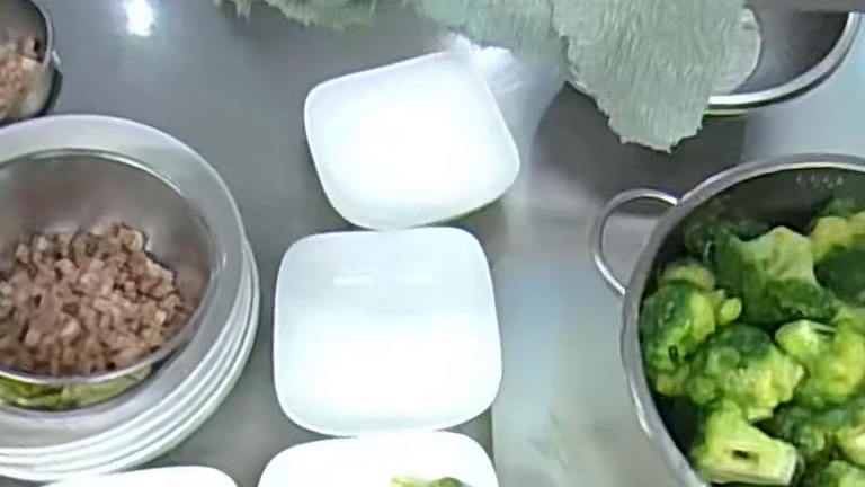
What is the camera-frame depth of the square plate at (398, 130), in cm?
66.8
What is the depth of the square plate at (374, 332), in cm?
57.8
